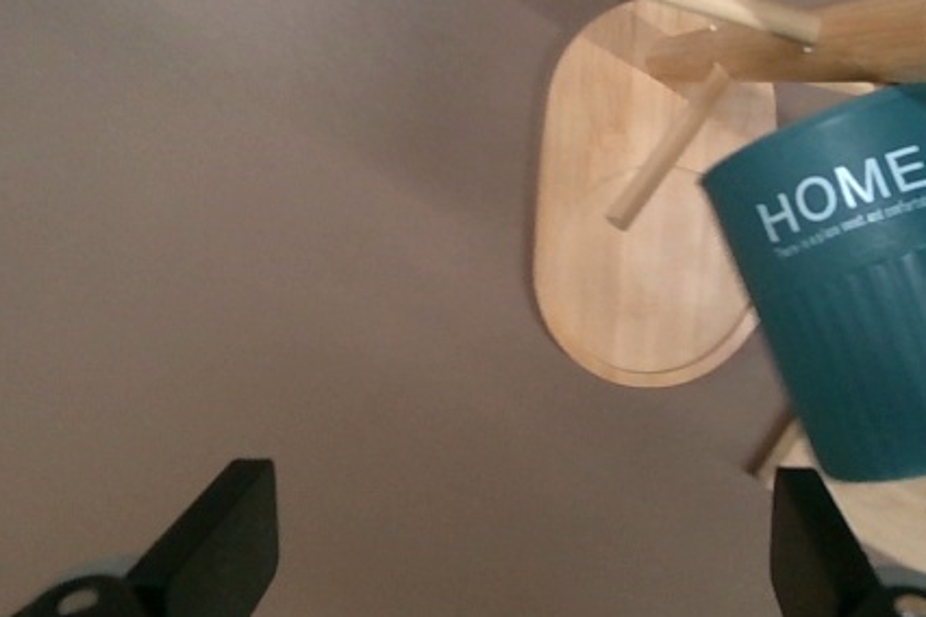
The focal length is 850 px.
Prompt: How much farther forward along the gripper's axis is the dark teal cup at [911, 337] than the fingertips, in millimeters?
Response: 54 mm

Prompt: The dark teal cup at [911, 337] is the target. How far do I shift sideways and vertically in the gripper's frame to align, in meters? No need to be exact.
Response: 0.10 m right and 0.02 m up

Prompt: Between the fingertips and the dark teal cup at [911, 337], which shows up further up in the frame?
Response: the dark teal cup at [911, 337]

